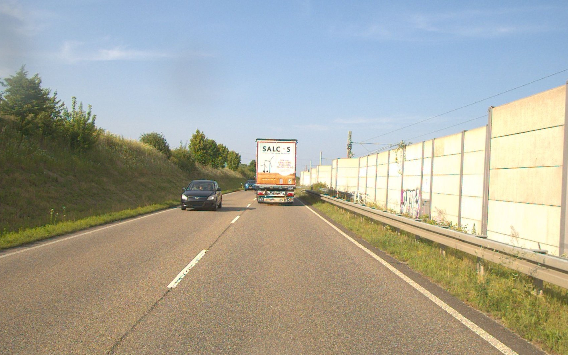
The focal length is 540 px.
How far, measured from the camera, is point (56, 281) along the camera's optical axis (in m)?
7.66

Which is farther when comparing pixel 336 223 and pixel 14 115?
pixel 14 115

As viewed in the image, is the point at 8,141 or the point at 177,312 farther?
the point at 8,141

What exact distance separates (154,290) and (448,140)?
24.3 metres

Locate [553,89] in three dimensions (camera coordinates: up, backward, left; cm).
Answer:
(227, -1449, -729)

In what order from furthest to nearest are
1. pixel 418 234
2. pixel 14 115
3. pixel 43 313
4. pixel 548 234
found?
pixel 14 115, pixel 548 234, pixel 418 234, pixel 43 313

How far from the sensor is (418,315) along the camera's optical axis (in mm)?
6188

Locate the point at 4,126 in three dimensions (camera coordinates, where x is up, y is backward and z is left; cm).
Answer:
(241, -2678, 1398)

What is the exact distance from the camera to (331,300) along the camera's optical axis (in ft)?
22.8

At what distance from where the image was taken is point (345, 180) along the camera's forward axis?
6114 cm

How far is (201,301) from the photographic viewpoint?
6719 millimetres

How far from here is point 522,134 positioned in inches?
639

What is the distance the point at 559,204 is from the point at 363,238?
16.9ft

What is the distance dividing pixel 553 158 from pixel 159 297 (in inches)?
464

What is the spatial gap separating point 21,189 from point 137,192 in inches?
608

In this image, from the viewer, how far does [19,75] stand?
90.9ft

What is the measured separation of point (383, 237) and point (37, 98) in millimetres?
22055

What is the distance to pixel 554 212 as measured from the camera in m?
14.2

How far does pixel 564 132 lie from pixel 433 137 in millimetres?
17583

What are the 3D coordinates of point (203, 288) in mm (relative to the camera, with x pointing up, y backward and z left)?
(-1490, -7523, 1124)

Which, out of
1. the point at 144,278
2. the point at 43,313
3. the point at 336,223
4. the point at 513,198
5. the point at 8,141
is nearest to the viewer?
the point at 43,313

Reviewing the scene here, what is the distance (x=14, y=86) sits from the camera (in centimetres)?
2732

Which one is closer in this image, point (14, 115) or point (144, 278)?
point (144, 278)
